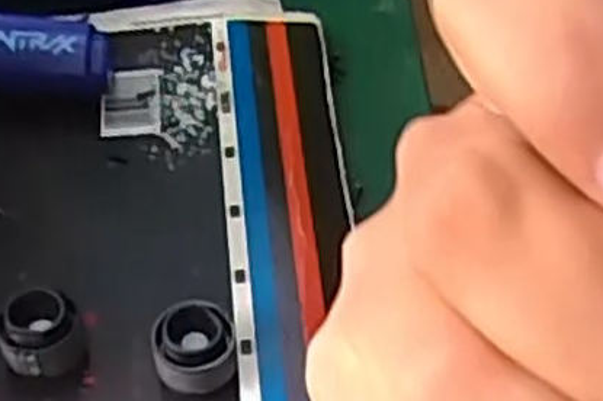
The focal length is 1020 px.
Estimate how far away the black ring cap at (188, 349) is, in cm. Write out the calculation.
Edge pixels: (193, 299), (193, 397)
True size ≈ 3.5 cm
Size in pixels = 397 - 299 = 98 px
Distance from the camera = focal length × true size / size in pixels = 1020 × 3.5 / 98 = 36.4 cm
